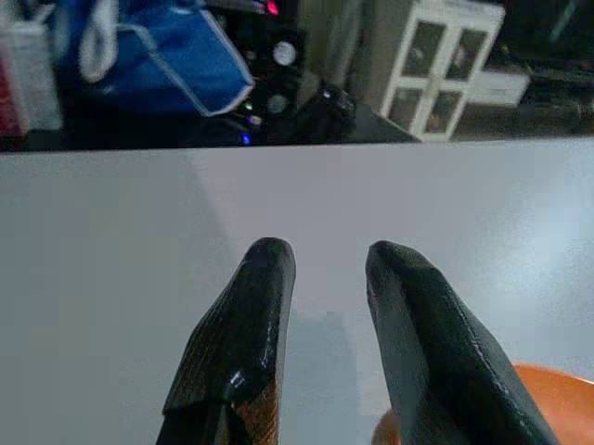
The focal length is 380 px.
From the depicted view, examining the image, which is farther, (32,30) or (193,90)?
(193,90)

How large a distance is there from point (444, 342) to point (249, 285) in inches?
1.44

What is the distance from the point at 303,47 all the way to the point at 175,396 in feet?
3.09

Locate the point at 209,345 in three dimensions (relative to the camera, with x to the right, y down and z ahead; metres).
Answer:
(-0.016, 0.020, 0.062)

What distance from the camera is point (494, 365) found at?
59 millimetres

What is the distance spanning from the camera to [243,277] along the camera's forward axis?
76 mm

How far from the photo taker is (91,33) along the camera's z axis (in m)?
0.45

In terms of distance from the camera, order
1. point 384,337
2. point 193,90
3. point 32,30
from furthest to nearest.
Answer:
point 193,90 > point 32,30 > point 384,337

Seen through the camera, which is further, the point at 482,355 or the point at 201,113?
the point at 201,113

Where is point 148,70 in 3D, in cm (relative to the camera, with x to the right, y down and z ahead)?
(-22.0, -22.0, 52.2)

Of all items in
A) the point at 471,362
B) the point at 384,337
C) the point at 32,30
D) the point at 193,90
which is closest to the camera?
the point at 471,362

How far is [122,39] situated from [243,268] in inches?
20.71

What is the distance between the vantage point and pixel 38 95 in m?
0.45

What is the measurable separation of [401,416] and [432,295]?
24 millimetres

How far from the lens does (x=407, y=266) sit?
0.259 feet

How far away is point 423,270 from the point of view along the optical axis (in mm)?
77

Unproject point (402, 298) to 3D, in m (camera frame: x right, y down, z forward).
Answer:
(0.019, 0.014, 0.072)

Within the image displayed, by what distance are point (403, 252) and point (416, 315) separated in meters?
0.02

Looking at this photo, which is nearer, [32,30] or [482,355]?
[482,355]

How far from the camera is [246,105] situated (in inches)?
25.36

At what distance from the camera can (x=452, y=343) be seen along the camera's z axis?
6.1 centimetres

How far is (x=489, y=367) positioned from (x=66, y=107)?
0.58 metres

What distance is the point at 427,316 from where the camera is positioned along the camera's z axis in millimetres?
66
